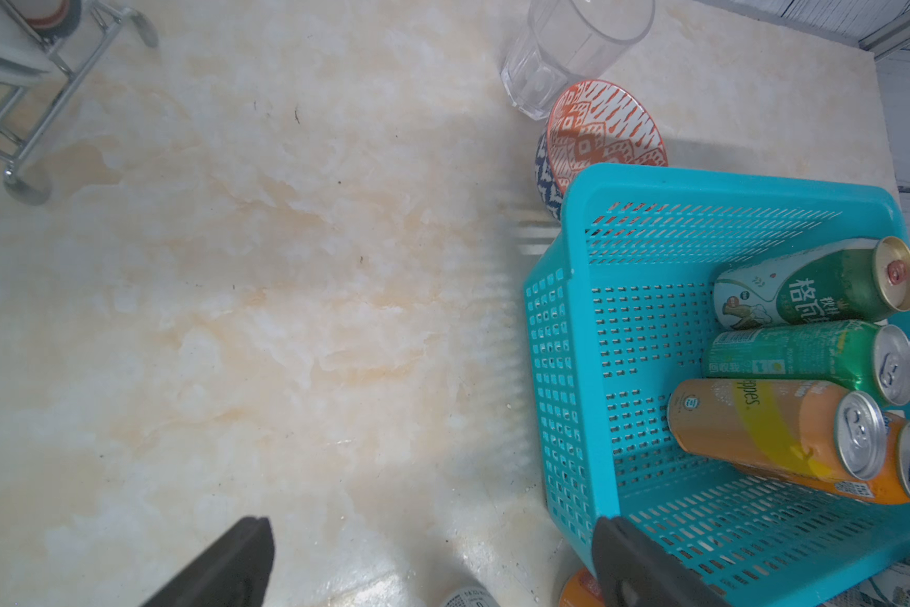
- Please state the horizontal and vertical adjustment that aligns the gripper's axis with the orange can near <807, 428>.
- right by 251 mm; down by 70 mm
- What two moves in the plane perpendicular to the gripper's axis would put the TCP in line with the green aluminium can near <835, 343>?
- right by 296 mm; down by 35 mm
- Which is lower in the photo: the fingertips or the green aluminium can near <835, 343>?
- the fingertips
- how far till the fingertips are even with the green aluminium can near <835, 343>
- 155 mm
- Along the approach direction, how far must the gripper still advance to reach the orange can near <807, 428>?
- 111 mm
